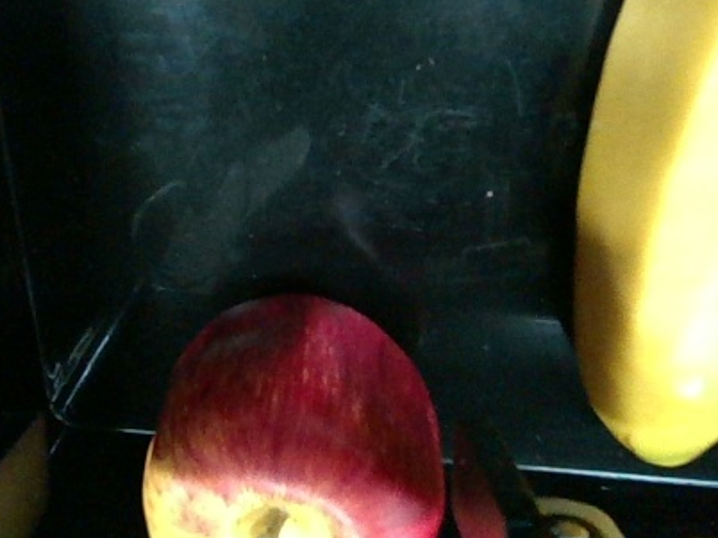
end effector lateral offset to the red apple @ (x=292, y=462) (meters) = 0.010 to the right
